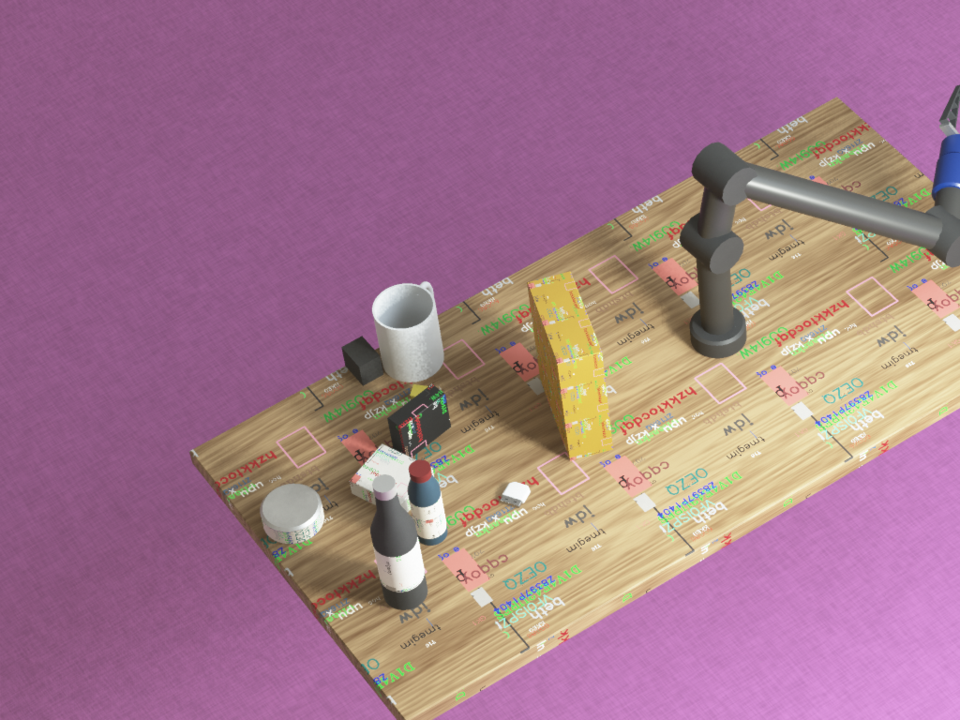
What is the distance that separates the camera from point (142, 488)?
218.49 inches

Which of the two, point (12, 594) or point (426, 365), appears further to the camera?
point (12, 594)

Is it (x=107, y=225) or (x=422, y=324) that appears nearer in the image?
(x=422, y=324)

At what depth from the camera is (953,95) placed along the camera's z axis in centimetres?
455.1

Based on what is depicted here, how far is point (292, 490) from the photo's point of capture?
440.2 centimetres

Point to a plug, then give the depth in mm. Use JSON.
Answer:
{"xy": [515, 494], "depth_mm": 4390}

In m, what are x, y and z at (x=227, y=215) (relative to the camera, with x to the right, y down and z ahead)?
(-0.470, -0.269, 5.971)

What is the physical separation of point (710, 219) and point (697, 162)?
0.084 m

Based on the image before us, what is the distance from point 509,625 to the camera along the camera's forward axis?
13.956ft

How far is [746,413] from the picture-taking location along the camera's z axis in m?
4.454

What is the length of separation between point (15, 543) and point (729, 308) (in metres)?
1.578

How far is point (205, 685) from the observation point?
5254mm

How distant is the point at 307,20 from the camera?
20.692ft

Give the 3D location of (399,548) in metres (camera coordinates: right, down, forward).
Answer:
(-0.105, 0.247, 4.193)

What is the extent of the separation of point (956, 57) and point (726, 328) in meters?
1.719

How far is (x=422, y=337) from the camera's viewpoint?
4497 millimetres

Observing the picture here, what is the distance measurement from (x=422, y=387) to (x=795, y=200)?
59.6cm

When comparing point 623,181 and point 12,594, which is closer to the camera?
point 12,594

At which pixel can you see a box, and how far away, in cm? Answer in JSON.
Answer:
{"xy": [570, 366], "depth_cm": 428.9}
